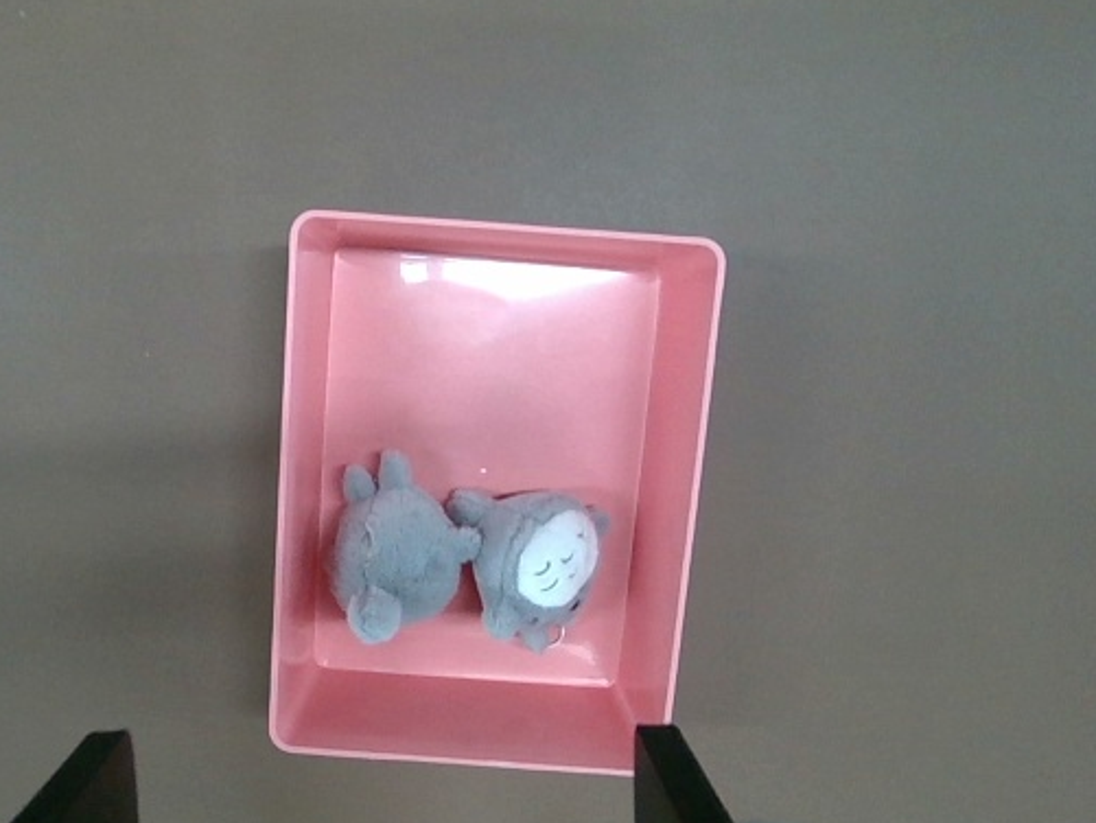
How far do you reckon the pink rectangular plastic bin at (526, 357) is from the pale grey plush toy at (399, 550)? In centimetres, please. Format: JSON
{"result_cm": 15.6}
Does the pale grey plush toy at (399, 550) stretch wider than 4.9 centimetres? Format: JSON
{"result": true}
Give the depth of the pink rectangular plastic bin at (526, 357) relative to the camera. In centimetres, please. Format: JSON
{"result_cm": 57.3}
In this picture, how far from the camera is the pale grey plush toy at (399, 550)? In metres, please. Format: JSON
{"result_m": 0.526}
